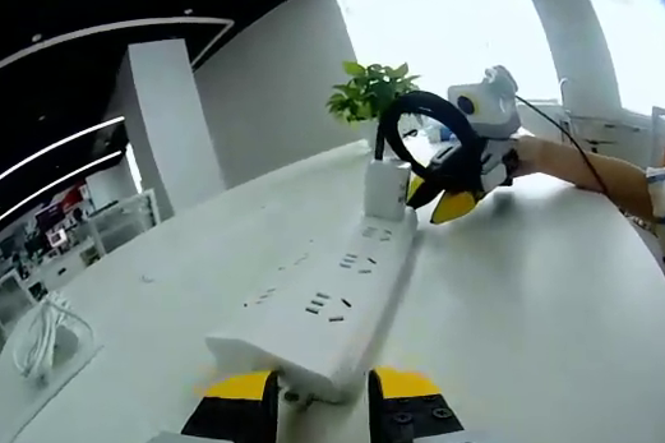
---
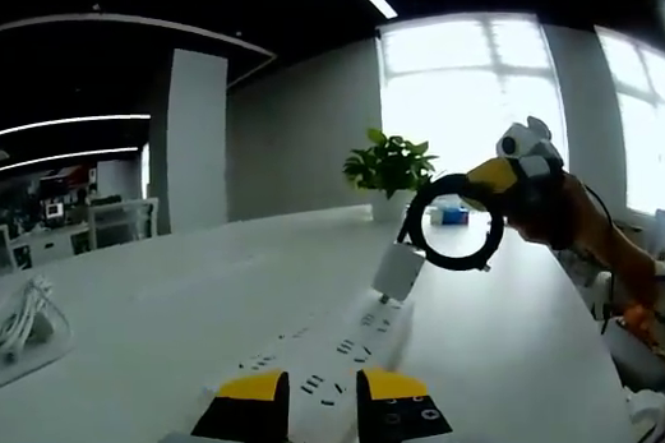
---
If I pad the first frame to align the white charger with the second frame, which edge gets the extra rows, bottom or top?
top

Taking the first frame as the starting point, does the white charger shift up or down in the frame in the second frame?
down

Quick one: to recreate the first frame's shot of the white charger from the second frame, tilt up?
no

